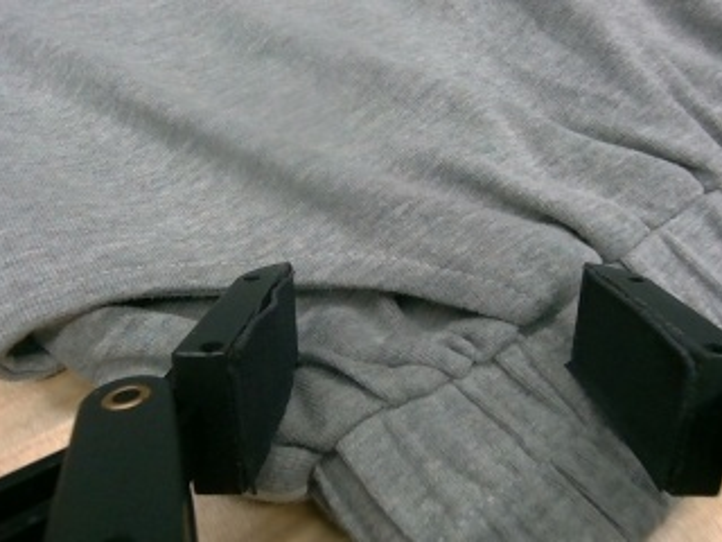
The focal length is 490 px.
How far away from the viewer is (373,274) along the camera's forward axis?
10.0 cm

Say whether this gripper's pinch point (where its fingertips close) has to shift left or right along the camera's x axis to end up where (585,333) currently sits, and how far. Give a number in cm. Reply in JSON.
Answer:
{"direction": "right", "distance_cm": 2.5}

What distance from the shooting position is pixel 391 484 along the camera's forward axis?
0.264 feet

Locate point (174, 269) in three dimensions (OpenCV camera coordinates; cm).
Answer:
(-3.8, 0.0, 10.3)

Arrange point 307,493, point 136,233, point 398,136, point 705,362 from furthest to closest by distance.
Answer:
point 398,136 > point 136,233 > point 307,493 > point 705,362

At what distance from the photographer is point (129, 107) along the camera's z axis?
5.35 inches

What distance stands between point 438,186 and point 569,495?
70 millimetres

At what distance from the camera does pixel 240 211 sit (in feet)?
0.375

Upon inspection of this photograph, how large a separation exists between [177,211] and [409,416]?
71 mm

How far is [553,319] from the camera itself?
0.313ft

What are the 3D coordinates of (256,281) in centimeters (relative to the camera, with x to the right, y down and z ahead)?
(-1.8, 0.2, 8.7)

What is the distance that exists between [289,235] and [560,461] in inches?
2.71

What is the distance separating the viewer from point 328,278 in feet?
0.326

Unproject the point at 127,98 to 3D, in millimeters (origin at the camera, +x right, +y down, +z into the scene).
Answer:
(-64, -47, 137)

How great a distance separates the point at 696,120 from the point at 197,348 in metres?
0.153

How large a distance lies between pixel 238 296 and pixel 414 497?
1.72 inches

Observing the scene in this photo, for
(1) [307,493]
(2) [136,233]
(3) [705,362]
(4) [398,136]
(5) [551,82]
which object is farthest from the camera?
(5) [551,82]

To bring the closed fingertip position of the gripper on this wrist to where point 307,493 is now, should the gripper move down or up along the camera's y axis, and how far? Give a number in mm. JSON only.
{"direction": "down", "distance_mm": 32}

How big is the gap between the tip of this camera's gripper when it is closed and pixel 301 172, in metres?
0.043

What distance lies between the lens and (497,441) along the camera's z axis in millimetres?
83

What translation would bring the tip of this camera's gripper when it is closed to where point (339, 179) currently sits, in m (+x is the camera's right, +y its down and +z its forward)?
(-0.021, -0.029, 0.001)

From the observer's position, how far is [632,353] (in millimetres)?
73

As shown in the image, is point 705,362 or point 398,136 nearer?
point 705,362

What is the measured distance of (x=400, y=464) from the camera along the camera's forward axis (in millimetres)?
82

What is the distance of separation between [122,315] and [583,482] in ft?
0.296

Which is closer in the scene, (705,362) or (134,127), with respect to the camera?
(705,362)

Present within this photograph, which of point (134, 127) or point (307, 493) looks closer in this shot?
point (307, 493)
